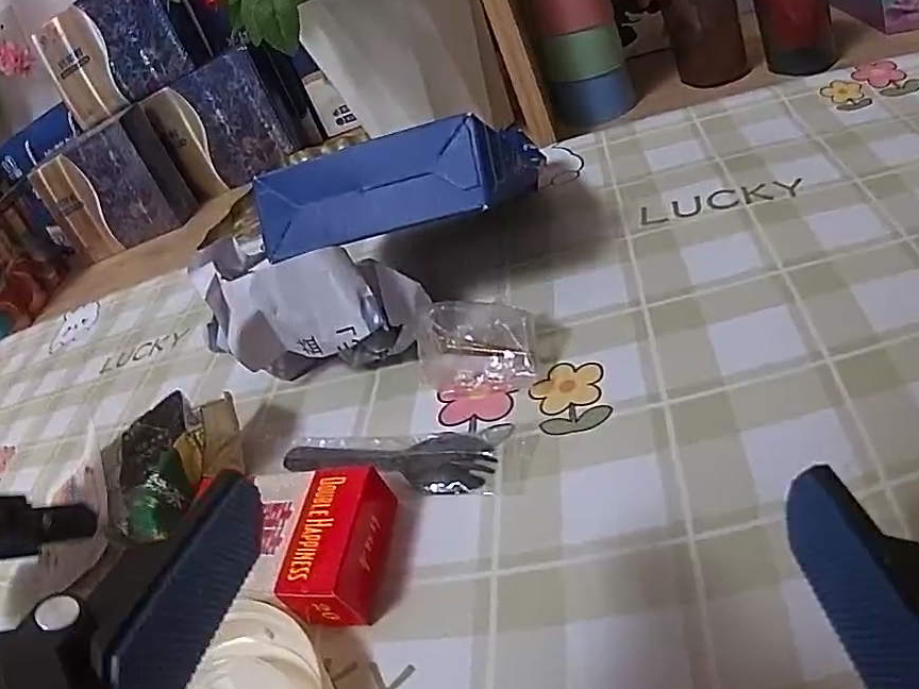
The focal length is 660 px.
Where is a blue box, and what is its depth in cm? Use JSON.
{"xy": [452, 166], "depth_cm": 28.1}
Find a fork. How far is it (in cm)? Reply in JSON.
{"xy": [452, 464], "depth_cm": 25.0}
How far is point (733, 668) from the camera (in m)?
0.15
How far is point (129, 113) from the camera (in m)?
0.68
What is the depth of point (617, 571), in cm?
19.3
